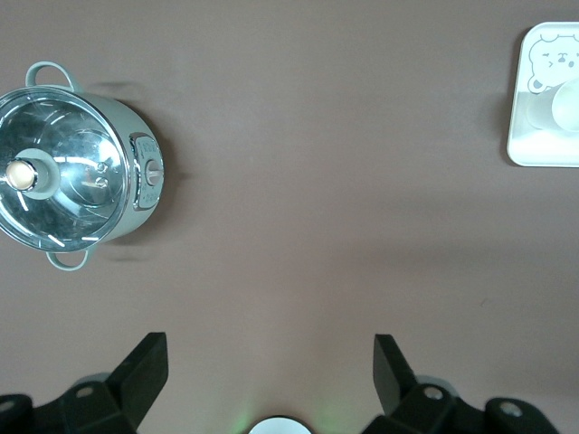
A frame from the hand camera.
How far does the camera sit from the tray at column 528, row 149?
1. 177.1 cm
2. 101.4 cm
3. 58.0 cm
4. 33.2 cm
3
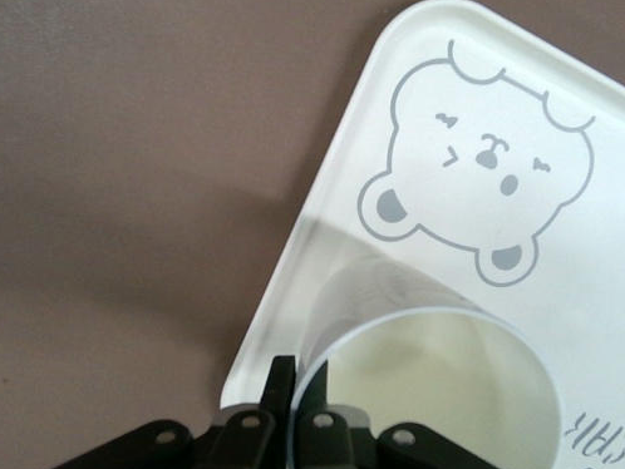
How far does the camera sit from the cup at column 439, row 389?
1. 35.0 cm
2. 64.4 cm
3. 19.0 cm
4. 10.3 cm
3
